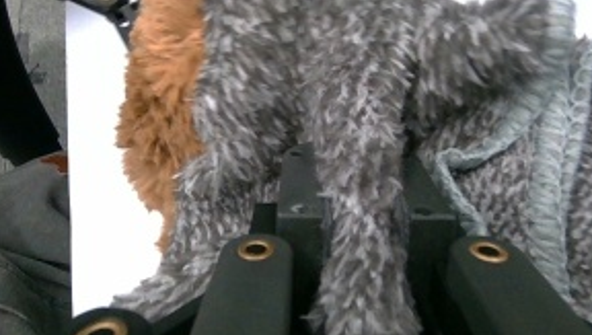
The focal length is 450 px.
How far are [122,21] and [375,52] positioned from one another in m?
0.120

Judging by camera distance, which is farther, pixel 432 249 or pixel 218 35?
pixel 218 35

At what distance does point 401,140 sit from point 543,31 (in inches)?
1.35

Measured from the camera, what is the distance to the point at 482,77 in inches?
3.45

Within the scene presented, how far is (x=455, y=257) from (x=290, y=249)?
25mm

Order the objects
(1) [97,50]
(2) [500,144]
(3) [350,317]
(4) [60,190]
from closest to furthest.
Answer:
1. (3) [350,317]
2. (2) [500,144]
3. (1) [97,50]
4. (4) [60,190]

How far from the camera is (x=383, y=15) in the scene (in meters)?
0.092

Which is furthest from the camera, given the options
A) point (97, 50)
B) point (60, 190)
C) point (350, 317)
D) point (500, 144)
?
point (60, 190)

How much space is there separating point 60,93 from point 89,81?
1.086 metres

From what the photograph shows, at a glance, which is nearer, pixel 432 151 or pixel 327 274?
pixel 327 274

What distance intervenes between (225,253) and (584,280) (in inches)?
2.77

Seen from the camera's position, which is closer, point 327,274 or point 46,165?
point 327,274

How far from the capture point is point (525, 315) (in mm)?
55

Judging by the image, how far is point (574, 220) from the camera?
0.290ft

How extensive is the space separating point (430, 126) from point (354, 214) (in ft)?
0.103

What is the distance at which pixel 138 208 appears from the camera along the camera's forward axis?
0.233 meters

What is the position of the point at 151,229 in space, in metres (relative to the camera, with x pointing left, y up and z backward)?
(0.073, -0.031, -0.227)

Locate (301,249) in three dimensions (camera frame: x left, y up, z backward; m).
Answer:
(-0.001, -0.014, -0.076)

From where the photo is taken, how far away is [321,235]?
0.075 metres

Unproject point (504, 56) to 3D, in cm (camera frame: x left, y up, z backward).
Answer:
(-4.1, 2.2, -8.6)

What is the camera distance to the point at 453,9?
9.0cm

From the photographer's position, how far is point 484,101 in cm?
9.1

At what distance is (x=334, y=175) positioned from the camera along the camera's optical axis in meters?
0.082
